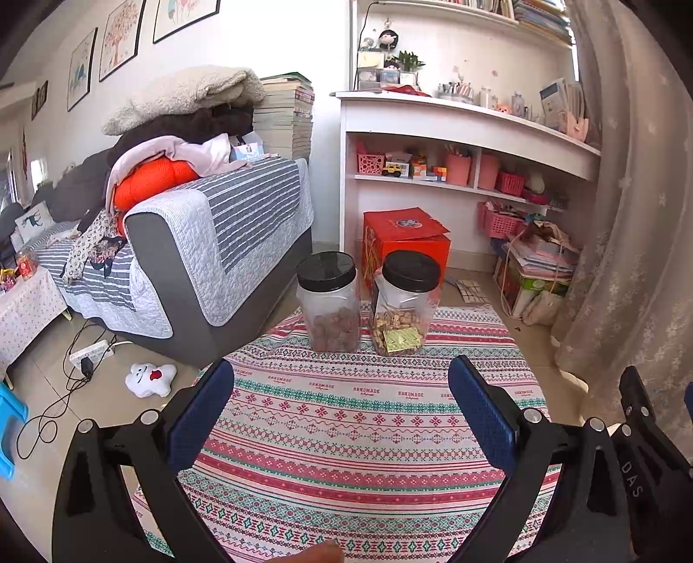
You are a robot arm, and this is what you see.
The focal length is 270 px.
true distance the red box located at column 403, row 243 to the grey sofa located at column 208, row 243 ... 59.5 cm
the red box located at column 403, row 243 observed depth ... 85.2 cm
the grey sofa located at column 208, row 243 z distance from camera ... 51.3 cm
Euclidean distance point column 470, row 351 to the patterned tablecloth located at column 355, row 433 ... 26.9 cm
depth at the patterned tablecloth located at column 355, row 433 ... 33.3 cm
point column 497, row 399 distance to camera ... 7.2 cm
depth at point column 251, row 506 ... 23.0 cm
